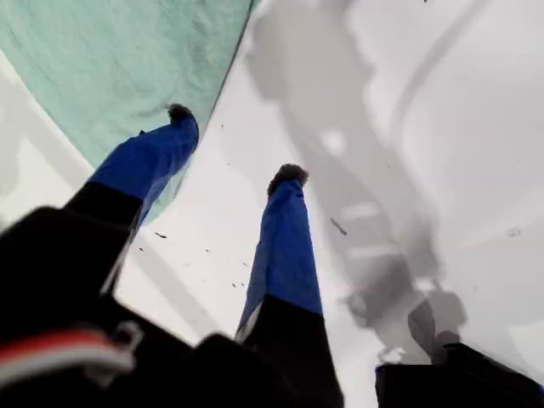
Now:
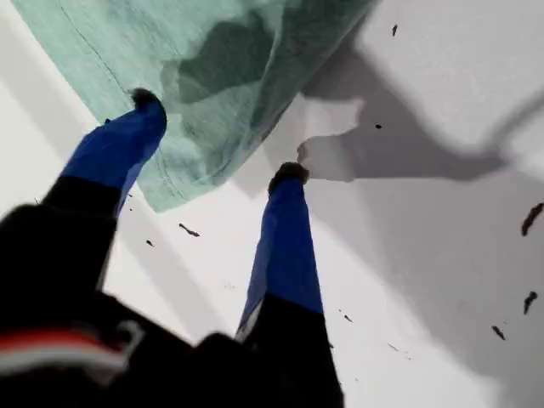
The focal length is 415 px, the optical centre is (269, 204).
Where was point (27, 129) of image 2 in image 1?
[60, 182]
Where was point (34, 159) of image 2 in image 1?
[63, 201]
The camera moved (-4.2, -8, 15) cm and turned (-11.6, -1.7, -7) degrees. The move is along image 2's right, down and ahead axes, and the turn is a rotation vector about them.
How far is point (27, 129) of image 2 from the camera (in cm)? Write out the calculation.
In image 1: (60, 182)
Lens distortion: small
With the camera's turn undone = (60, 182) rotated by (11.6, 1.7, 7) degrees = (77, 71)
Parallax in y = 71 − 129 = -58 px
Pixels from centre = 71 − 204 = -133 px
Depth = (focal length × move down − pixels from centre × move ahead) ÷ parallax = (415 × (-8) − (-133) × 15) ÷ (-58) = (-3320 − (-1995)) ÷ (-58) = -1325 ÷ (-58) = 22.8 cm
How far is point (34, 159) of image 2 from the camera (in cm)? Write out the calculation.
In image 1: (63, 201)
Lens distortion: small
With the camera's turn undone = (63, 201) rotated by (11.6, 1.7, 7) degrees = (80, 92)
Parallax in y = 92 − 159 = -67 px
Pixels from centre = 92 − 204 = -112 px
Depth = (focal length × move down − pixels from centre × move ahead) ÷ parallax = (415 × (-8) − (-112) × 15) ÷ (-67) = (-3320 − (-1680)) ÷ (-67) = -1640 ÷ (-67) = 24.5 cm
